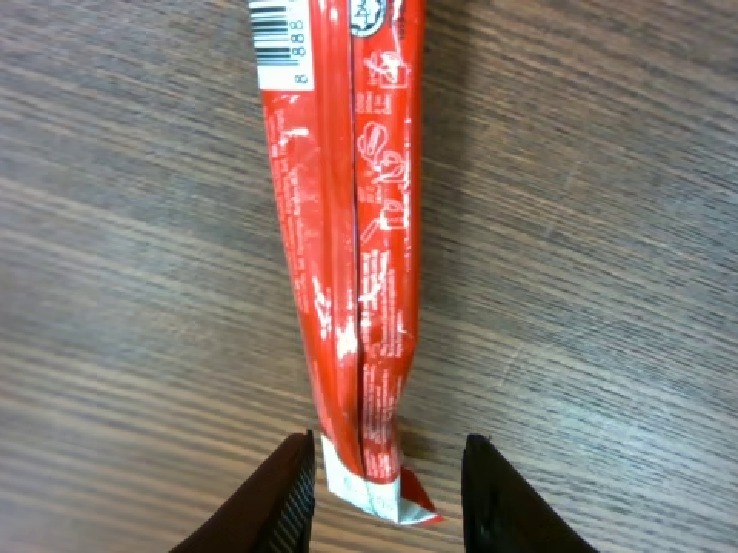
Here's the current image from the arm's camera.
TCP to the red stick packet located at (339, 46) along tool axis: 0.4 in
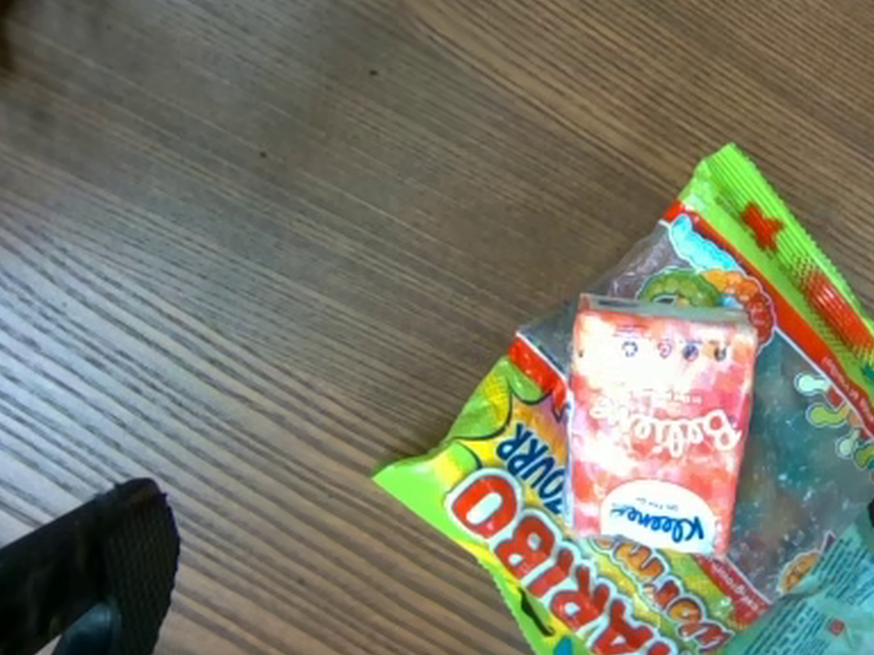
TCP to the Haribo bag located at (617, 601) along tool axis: 4.0 in
